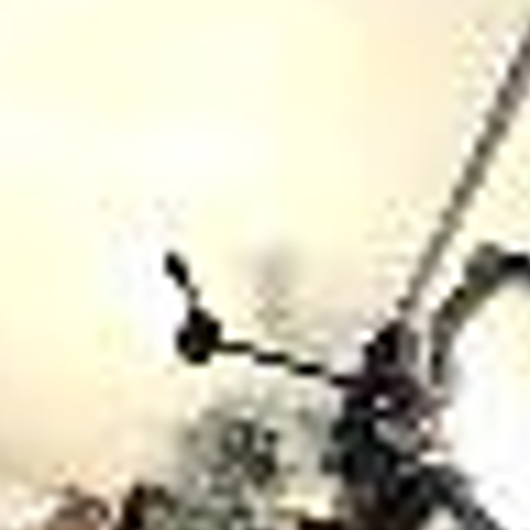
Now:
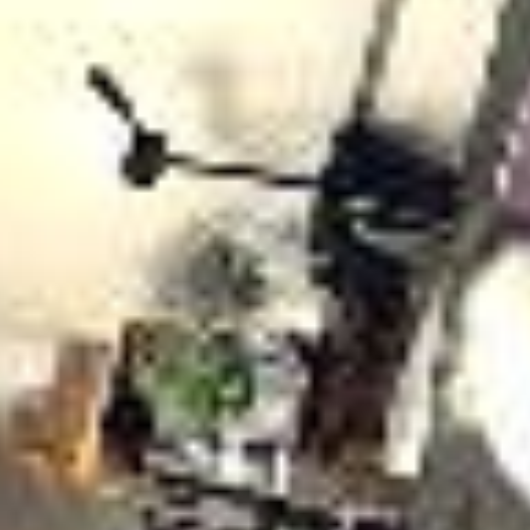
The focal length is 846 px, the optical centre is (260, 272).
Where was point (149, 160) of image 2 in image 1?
[203, 337]
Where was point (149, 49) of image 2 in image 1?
[214, 238]
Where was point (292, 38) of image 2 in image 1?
[348, 248]
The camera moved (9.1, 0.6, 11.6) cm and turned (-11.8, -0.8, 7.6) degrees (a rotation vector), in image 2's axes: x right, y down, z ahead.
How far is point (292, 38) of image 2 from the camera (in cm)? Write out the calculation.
Same point in image 1: (348, 248)
Lens distortion: small
With the camera's turn undone = (348, 248) rotated by (11.8, 0.8, -7.6) degrees = (347, 58)
Disparity in x = 347 - 292 = 55 px
Pixels from centre = 347 - 260 = 87 px
Depth = (focal length * move right - pixels from centre * move ahead) / disparity = (846 * 9.1 - 87 * 11.6) / 55 = (7698.6 - 1009.2) / 55 = 6689.4 / 55 = 121.6 cm
